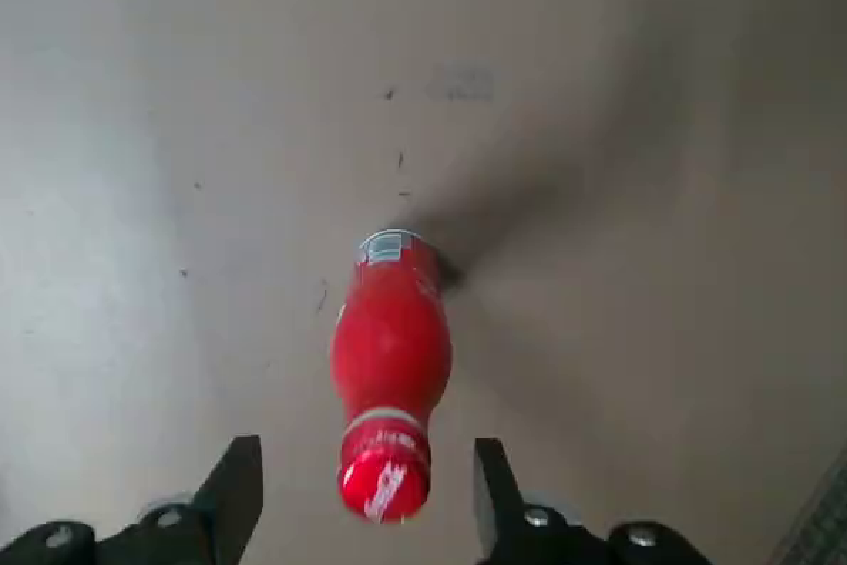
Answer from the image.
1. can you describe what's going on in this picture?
a red bottle with a red cap is standing on a plain, pale surface marked with a few small dark specks. two black gripper fingers reach in from the bottom edge, one on either side of the bottle's cap. the light comes mostly from the left, and a soft shadow stretches off to the upper right.
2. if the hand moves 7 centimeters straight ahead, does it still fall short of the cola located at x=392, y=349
No.
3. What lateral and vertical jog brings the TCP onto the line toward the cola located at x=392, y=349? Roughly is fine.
1 centimeter to the right, 2 centimeters up.
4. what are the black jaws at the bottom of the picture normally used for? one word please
gripping
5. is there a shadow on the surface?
yes, there's a dark shadow on the surface.
